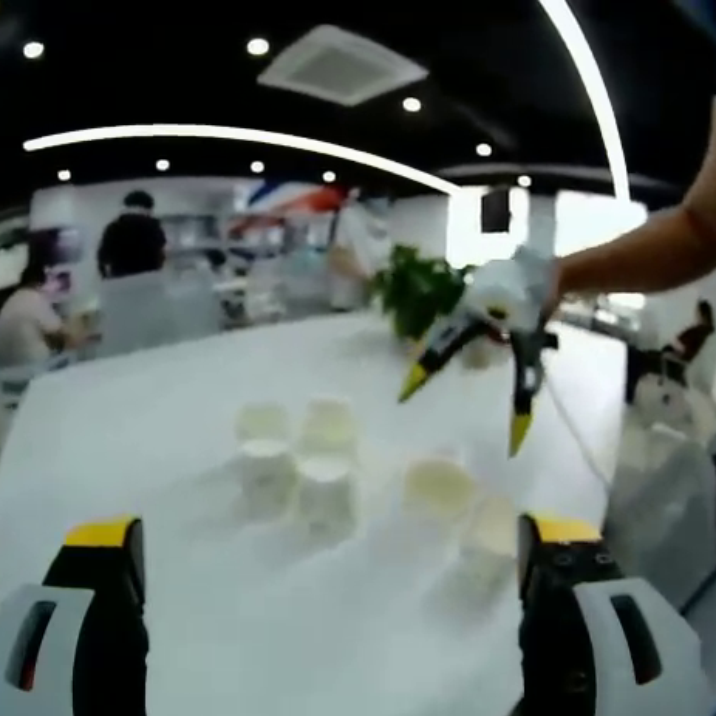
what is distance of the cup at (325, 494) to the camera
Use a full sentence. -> From the viewpoint of this photo, the cup at (325, 494) is 29 centimetres away.
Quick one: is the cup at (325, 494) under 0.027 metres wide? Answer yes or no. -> No.
